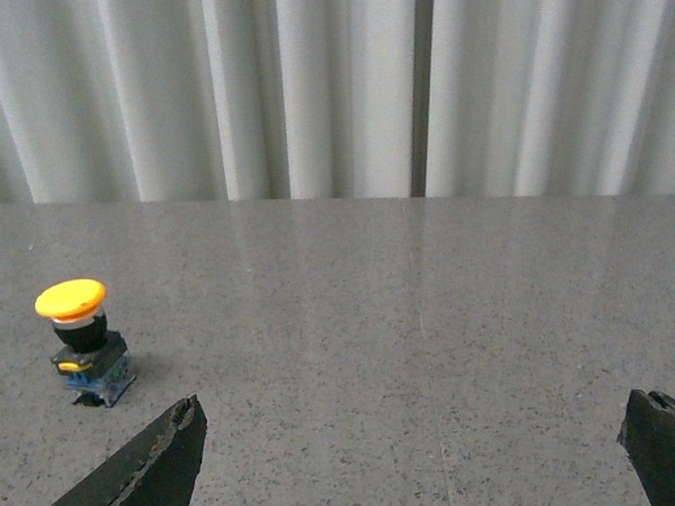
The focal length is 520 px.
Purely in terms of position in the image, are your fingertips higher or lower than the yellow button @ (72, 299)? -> Lower
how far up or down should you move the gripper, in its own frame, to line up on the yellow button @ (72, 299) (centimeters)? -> Down by 8.5 centimeters
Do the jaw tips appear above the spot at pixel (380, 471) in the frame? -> Yes
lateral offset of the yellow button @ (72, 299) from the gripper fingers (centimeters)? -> Left by 17.5 centimeters
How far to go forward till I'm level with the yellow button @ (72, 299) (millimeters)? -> 184 millimeters
